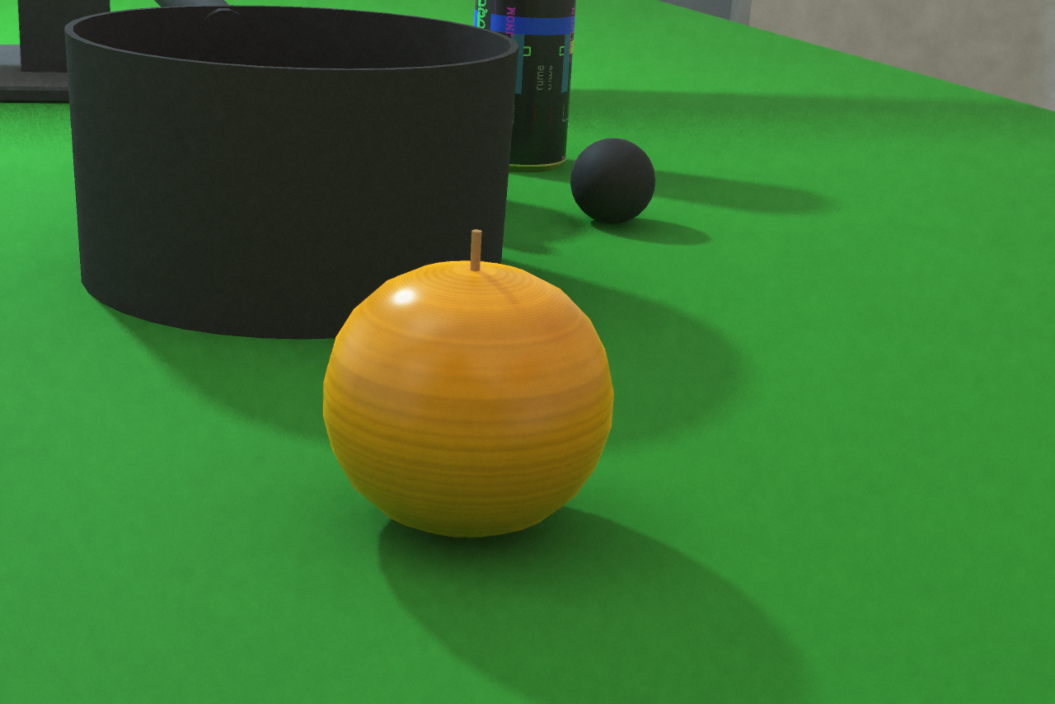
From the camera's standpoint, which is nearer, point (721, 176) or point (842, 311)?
point (842, 311)

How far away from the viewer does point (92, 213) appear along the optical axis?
56.0 cm

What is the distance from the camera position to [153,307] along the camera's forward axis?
548 millimetres

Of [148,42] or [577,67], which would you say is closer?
[148,42]

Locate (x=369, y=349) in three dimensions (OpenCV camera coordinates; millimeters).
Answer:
(-38, -1, 374)

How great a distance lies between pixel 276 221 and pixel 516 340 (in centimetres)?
18.3

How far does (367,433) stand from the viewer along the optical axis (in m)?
0.37

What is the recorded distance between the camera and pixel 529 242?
68.5 centimetres

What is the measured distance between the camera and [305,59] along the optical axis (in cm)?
67.2

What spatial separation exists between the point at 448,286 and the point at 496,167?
20.4cm

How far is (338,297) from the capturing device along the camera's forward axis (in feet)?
1.77

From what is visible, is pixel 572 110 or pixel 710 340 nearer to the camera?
pixel 710 340

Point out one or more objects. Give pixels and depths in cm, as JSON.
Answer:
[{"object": "ball", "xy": [612, 180], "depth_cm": 70.2}]

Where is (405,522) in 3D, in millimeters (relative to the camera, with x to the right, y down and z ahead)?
(-31, 43, 387)

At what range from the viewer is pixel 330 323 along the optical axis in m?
0.54

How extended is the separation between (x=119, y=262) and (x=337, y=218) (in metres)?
0.09

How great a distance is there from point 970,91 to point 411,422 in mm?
921

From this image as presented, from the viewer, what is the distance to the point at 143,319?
1.813 feet
